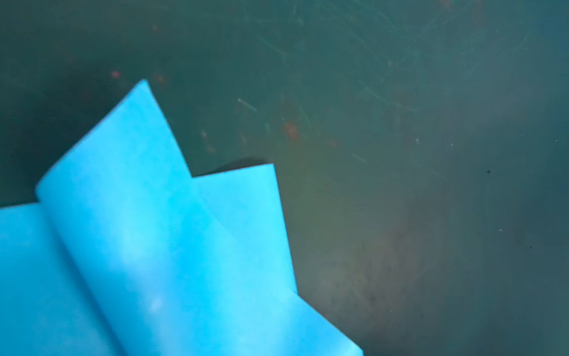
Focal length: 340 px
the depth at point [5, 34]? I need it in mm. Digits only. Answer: 67
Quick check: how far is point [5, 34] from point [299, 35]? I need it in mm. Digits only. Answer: 81
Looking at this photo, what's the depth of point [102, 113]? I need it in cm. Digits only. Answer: 7.7
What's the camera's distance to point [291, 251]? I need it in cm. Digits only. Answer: 10.7
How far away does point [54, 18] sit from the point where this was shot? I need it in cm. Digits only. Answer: 7.3
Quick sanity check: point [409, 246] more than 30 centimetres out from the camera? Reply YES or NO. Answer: NO
